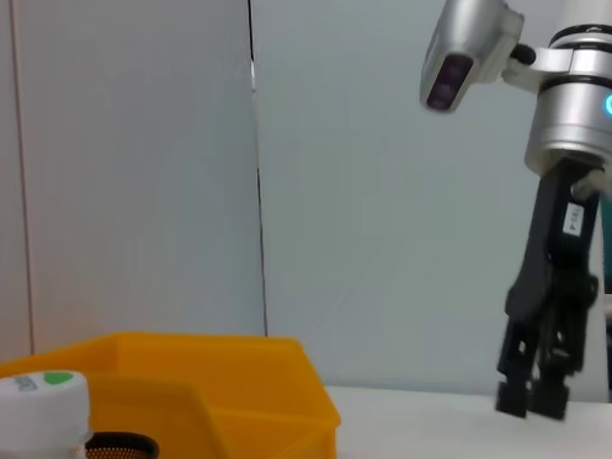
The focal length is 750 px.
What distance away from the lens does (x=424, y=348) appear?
87.8 cm

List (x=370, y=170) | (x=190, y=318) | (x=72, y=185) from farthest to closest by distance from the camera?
(x=370, y=170), (x=190, y=318), (x=72, y=185)

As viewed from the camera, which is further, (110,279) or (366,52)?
(366,52)

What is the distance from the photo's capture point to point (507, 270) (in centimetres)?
83.8

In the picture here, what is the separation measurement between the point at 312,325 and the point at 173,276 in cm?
22.8

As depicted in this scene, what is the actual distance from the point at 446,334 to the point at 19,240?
49.3 cm

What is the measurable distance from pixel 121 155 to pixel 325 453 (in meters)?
0.329

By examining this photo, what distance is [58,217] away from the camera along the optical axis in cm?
61.6

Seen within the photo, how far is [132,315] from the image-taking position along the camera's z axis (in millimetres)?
703

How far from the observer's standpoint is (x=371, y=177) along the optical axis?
35.00 inches

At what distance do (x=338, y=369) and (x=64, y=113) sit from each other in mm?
466

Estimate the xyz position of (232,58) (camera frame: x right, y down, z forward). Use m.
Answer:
(-0.088, -0.205, 0.893)

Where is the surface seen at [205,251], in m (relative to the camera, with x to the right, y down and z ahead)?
(-0.111, 0.024, 0.824)

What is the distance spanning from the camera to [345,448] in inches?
27.21

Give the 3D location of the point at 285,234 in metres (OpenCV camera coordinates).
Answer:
(-0.026, 0.006, 0.935)

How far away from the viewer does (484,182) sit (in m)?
0.841

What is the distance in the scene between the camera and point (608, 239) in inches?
69.92

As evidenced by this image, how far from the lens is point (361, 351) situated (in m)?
0.907

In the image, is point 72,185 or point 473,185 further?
point 473,185

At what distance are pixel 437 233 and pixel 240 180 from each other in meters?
0.243

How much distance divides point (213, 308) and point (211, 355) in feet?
0.753

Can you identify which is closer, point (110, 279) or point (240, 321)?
point (110, 279)

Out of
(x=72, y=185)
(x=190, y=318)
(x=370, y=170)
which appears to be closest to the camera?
(x=72, y=185)
